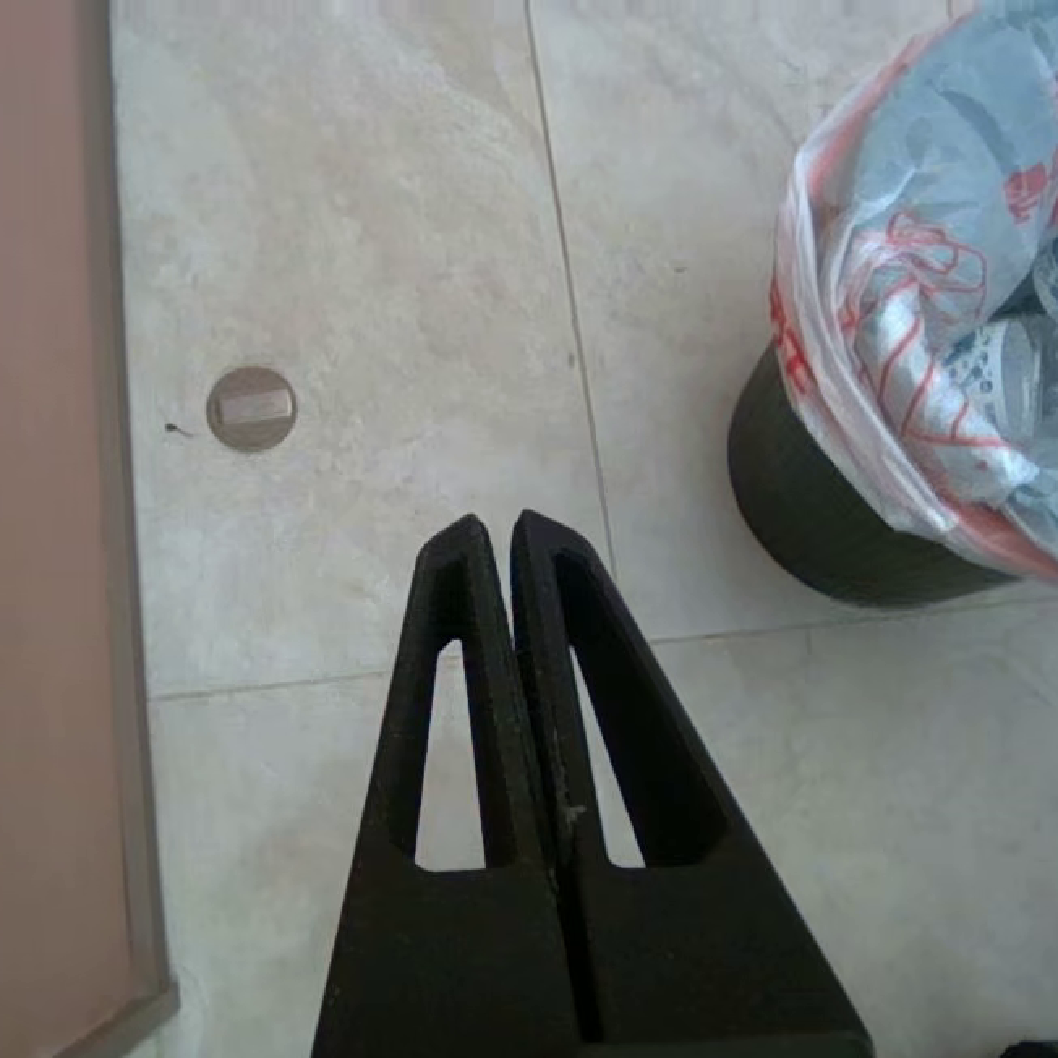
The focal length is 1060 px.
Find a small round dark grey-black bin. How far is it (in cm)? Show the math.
Pixel: (872, 564)
Edge pixels: (735, 417), (929, 602)
Span in pixels = √((929 - 735)² + (602 - 417)²) = 268 px
Real span ≈ 15.6 cm
Distance from the camera = focal length × real span / span in pixels = 1060 × 15.6 / 268 = 61.7 cm
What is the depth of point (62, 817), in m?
0.510
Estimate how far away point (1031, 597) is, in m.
0.666
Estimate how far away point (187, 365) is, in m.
0.710
